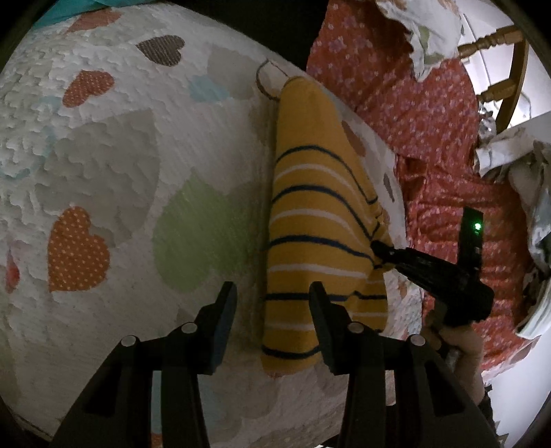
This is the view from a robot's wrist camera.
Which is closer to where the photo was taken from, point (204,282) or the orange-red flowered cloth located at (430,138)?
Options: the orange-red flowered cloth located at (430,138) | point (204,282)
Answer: point (204,282)
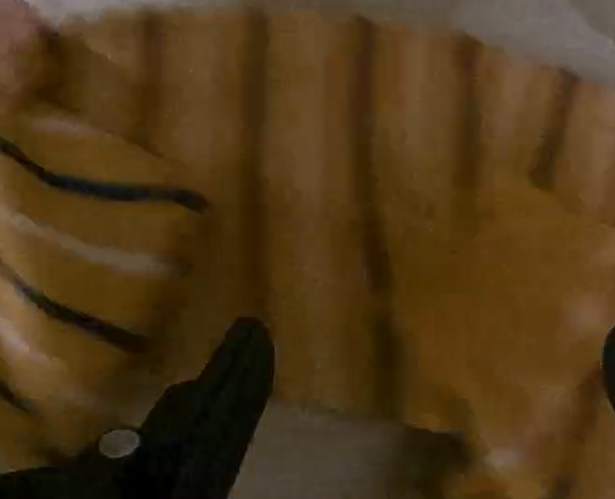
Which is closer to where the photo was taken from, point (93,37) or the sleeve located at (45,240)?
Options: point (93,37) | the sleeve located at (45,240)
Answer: the sleeve located at (45,240)
